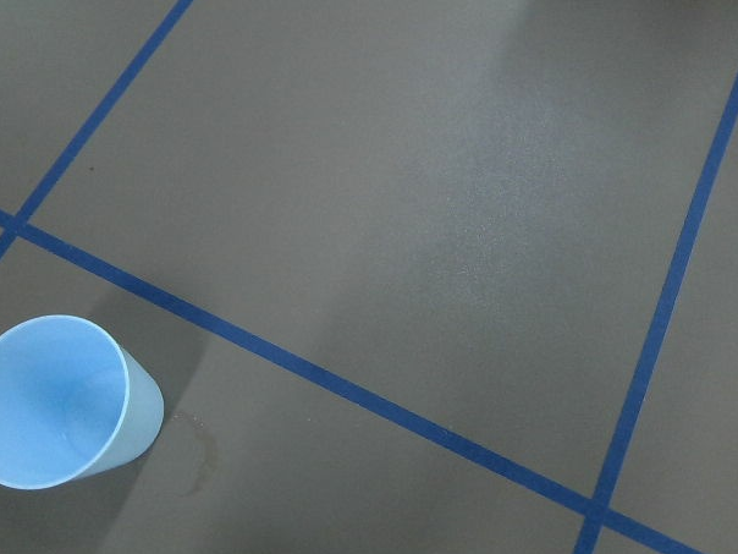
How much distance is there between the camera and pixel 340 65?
0.409m

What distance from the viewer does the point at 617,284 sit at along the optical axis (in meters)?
0.362

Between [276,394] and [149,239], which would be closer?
[276,394]

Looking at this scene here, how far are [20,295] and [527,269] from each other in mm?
323

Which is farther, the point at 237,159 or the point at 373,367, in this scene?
the point at 237,159

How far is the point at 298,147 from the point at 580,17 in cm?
23.7

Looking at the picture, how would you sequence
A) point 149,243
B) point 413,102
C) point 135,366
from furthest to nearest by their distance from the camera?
point 413,102 → point 149,243 → point 135,366

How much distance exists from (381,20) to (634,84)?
7.53 inches

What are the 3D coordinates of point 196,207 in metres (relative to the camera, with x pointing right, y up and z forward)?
(-0.115, 0.046, 0.374)

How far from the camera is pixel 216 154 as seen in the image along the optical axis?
0.386 metres

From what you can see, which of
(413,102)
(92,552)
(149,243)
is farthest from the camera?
(413,102)

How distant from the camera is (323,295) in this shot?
14.06 inches

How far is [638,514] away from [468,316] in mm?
147

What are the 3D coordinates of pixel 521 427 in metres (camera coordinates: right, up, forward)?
(0.090, -0.089, 0.335)

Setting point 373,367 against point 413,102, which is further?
point 413,102

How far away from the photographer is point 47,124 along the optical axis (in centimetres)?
39.1

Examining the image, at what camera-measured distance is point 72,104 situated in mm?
396

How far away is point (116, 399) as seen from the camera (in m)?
0.331

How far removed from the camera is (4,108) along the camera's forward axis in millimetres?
395

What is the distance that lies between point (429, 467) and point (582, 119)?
0.260m

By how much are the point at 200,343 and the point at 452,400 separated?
157 millimetres

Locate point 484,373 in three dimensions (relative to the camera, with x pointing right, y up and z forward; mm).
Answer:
(70, -59, 344)

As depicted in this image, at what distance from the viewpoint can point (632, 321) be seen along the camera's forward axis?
1.165 feet
